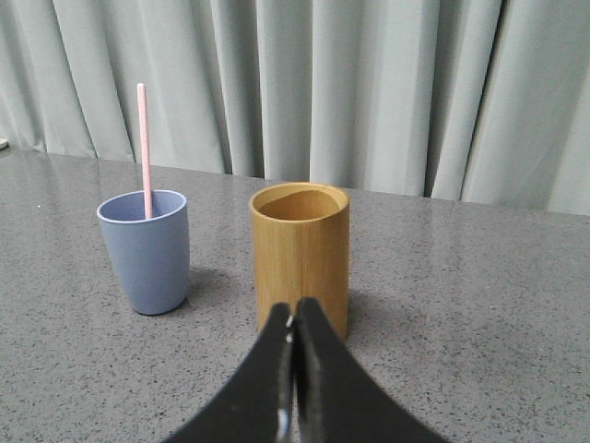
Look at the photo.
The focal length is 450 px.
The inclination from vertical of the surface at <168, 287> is 9°.
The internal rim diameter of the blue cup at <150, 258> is 7 cm.
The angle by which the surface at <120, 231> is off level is 83°.
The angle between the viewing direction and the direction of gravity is 65°.
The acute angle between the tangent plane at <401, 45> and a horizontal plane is 89°.
